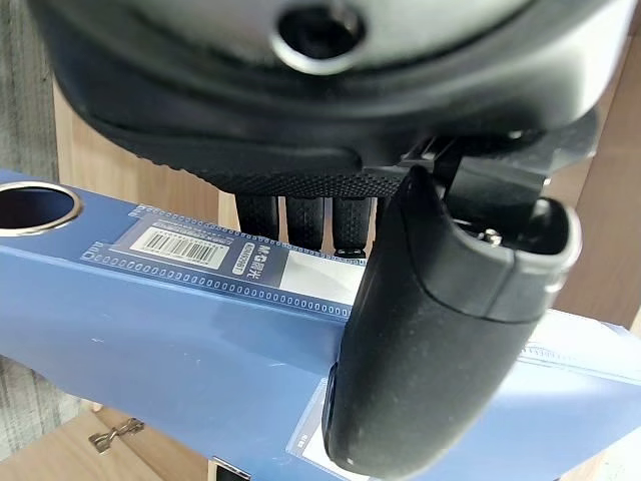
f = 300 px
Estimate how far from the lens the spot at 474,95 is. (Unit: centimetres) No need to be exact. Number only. 4
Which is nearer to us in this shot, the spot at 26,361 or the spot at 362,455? spot at 362,455
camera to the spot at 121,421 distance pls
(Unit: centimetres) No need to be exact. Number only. 62
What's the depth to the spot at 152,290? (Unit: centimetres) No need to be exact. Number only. 10
